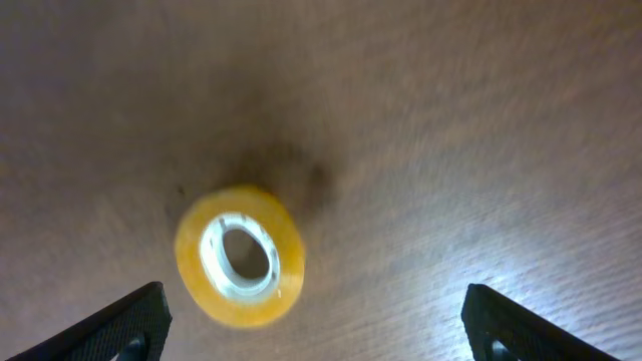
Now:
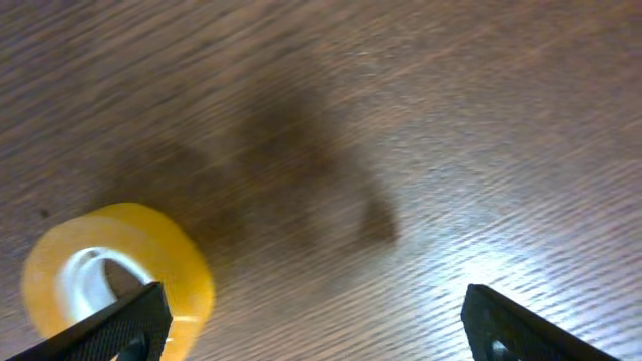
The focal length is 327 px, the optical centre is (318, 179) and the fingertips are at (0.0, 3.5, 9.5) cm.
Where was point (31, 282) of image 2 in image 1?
[182, 239]
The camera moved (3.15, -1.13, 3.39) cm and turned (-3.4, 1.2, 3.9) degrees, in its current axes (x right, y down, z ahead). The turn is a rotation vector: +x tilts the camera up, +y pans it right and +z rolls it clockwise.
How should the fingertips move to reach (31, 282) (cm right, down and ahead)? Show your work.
In image 1: (182, 239)
Lens distortion: small
Corrected for the turn = (182, 239) rotated by (3.4, -1.2, -3.9) degrees = (179, 229)
Disparity in x = 179 − 31 = 148 px
Pixels from centre = 179 − 318 = -139 px
Depth = (focal length × move right − pixels from centre × move ahead) / disparity = (327 × 3.15 − (-139) × 3.39) / 148 = (1030.05 − (-471.21)) / 148 = 1501.26 / 148 = 10.1 cm
Right of the camera = (x − centre x) × depth / focal length = (31 − 318) × 10.1 / 327 = -8.9 cm
Down from the camera = (y − centre y) × depth / focal length = (282 − 179) × 10.1 / 327 = 3.2 cm
From the fingertips = (right, down, depth) − fingertips = (-8.9, 3.2, 10.1) − (0.0, 3.5, 9.5) = (-8.9, -0.3, 0.6) cm
If I closed now, would that point be between the fingertips? no
